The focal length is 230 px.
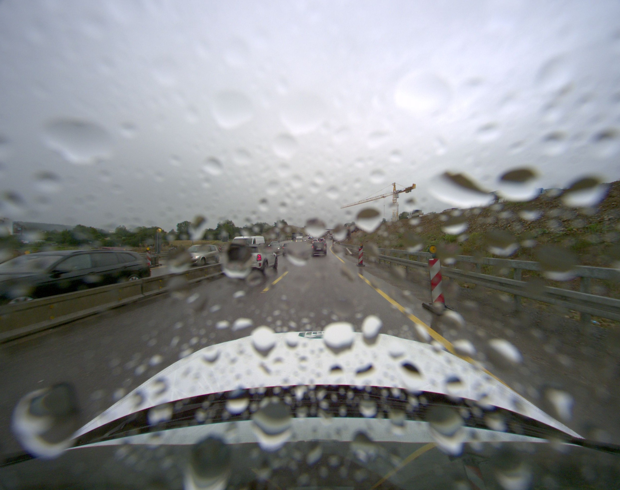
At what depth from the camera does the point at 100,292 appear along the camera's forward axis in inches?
214

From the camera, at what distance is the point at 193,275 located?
948cm

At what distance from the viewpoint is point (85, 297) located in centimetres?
528

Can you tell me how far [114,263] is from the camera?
6.08 metres

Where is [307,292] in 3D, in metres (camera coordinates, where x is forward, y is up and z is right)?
(7.29, -1.52, -0.23)

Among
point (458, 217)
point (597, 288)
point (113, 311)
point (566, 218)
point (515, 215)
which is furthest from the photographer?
point (458, 217)

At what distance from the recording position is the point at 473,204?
77.1 feet

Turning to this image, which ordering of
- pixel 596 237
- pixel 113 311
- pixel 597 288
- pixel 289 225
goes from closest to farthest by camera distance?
pixel 113 311, pixel 597 288, pixel 596 237, pixel 289 225

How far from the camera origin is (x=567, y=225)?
1096cm

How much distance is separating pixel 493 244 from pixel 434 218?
53.0 feet

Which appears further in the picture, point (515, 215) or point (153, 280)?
point (515, 215)

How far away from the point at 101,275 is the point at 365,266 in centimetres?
1297

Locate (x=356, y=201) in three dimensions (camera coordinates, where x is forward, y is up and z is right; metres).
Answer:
(15.31, 2.77, 2.77)

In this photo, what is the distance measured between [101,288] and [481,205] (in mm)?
31097

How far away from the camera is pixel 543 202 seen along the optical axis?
553 inches

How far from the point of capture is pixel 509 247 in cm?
1203

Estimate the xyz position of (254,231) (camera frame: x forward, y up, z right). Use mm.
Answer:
(10833, 546, -2778)

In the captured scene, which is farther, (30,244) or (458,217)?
(458,217)

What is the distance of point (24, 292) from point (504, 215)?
22446 mm

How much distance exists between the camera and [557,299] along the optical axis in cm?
410

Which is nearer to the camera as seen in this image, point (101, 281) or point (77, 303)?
point (77, 303)

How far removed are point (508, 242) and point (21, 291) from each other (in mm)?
17953

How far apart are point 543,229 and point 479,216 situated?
7814 millimetres
